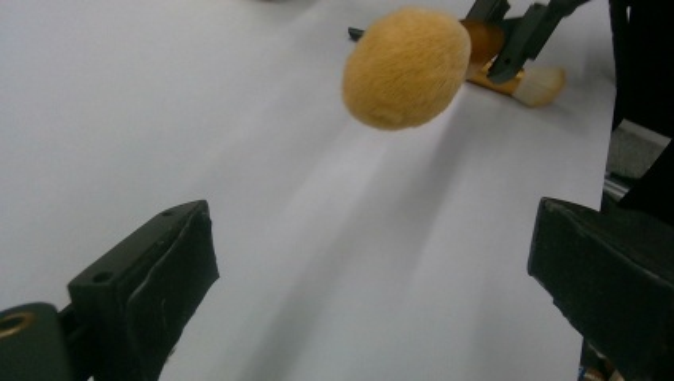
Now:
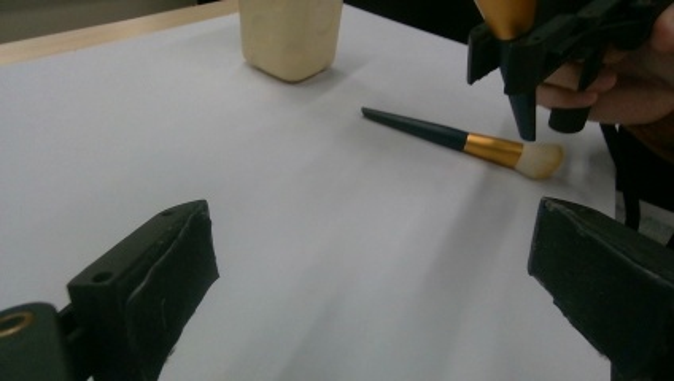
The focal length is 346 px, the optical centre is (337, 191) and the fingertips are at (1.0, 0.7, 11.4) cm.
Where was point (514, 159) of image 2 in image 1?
[512, 86]
